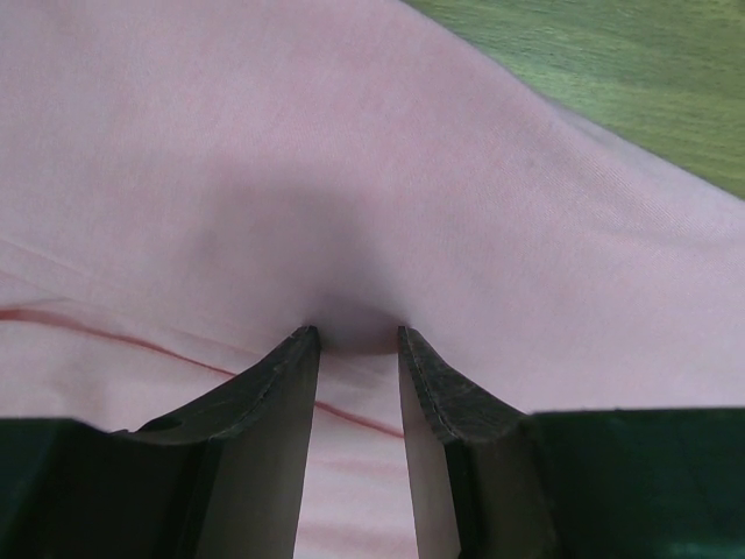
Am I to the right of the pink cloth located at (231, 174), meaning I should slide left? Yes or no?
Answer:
yes
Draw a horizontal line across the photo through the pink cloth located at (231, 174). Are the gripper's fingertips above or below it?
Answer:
In the photo, the gripper's fingertips are below the pink cloth located at (231, 174).
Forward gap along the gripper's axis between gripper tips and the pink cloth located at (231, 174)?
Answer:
Still 0.9 inches.
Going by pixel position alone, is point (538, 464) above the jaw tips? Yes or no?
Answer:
No.
